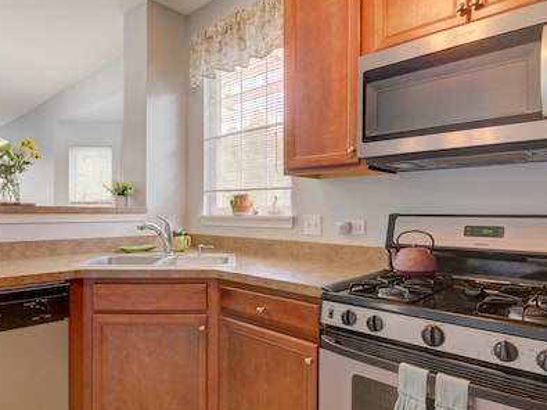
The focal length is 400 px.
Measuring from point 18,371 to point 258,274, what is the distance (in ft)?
3.57

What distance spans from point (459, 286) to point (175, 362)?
127cm

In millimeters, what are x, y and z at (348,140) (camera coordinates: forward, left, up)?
(1775, -317, 281)

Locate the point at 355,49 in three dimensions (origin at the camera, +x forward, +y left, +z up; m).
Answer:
(1.76, -0.34, 0.67)

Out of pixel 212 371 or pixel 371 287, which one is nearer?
pixel 371 287

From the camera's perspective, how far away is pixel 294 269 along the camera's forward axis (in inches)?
73.3

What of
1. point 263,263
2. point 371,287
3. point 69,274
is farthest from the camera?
point 263,263

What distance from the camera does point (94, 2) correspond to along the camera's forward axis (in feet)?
9.03

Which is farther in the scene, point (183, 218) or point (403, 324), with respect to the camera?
point (183, 218)

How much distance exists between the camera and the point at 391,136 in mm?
1605

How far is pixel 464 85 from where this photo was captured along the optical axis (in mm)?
1446

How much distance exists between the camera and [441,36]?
1485 mm

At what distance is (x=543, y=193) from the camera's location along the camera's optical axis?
1596 millimetres

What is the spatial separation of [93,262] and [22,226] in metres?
0.48

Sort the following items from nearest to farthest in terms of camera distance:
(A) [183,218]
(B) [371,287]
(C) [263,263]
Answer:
1. (B) [371,287]
2. (C) [263,263]
3. (A) [183,218]

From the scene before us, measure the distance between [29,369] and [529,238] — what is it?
206cm

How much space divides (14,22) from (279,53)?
2212mm

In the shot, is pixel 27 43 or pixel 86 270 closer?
pixel 86 270

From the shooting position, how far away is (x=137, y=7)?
2.84 m

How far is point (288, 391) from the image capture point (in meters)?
1.58

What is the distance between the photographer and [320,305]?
4.81 ft

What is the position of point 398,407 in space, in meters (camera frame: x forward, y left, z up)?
(1.21, -0.36, -0.60)

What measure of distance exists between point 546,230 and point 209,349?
144 centimetres
